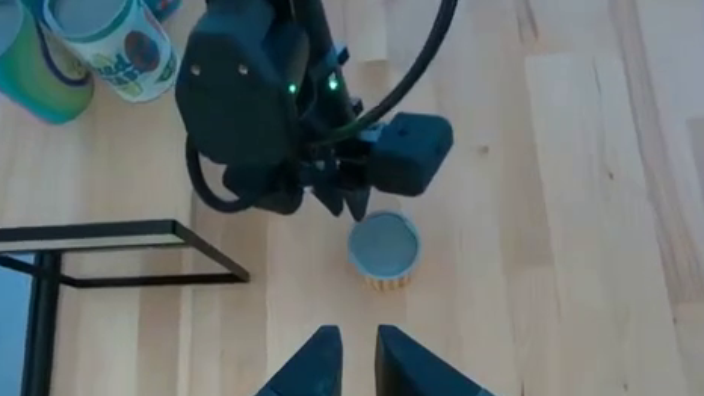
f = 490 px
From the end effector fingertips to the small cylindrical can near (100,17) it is 33.2 cm.
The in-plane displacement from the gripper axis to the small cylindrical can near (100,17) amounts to 15.6 cm left and 10.0 cm up.
